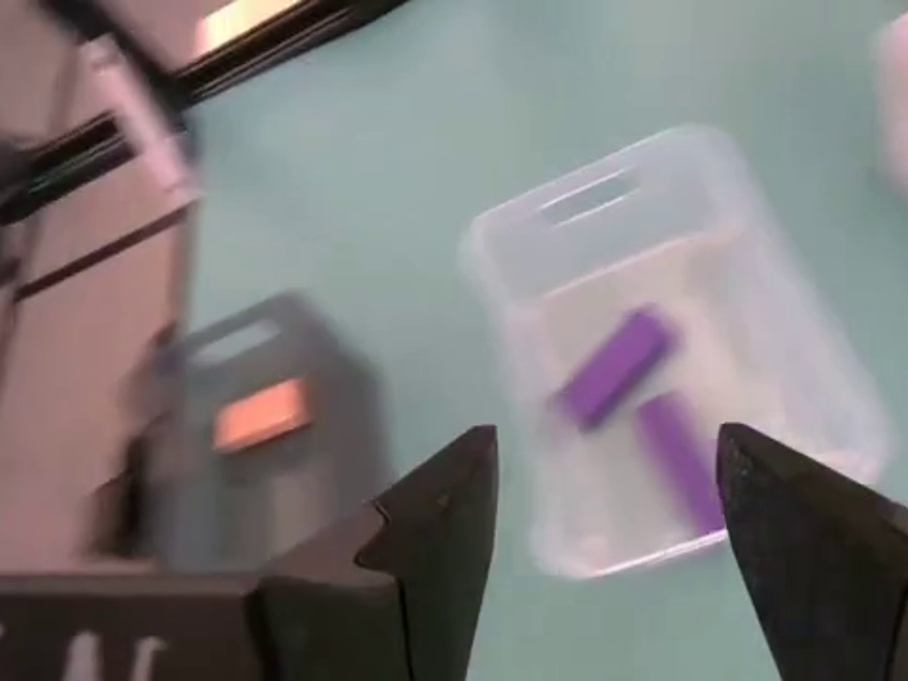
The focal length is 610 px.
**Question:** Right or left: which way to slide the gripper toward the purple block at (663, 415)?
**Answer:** right

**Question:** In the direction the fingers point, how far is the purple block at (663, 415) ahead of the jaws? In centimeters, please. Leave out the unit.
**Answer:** 18.4

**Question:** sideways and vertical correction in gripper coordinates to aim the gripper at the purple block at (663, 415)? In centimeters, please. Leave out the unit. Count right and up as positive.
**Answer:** (4.8, -8.8)

